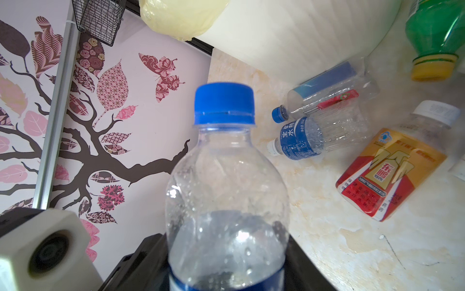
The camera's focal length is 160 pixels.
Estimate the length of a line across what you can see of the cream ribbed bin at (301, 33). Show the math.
True span: about 25.5 cm
Edge pixels: (206, 42), (379, 42)
Span in the image = 379 - 206 = 173 px
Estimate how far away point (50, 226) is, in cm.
9.3
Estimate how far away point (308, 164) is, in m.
0.304
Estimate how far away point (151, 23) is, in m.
0.189
